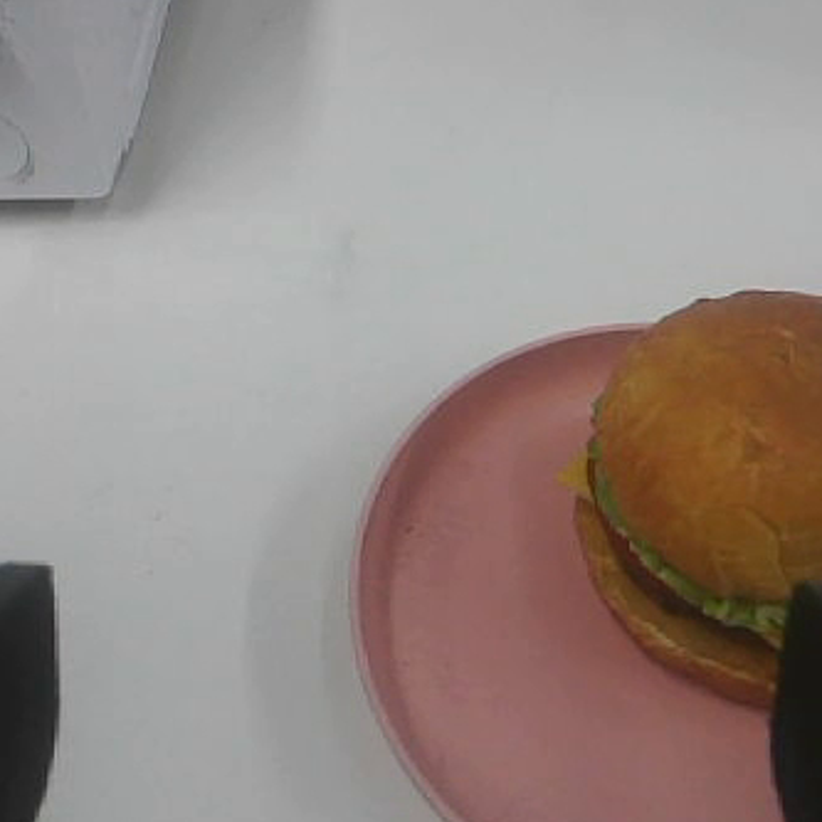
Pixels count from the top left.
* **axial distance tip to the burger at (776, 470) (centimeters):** 18.5
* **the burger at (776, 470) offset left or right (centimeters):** 9.4 right
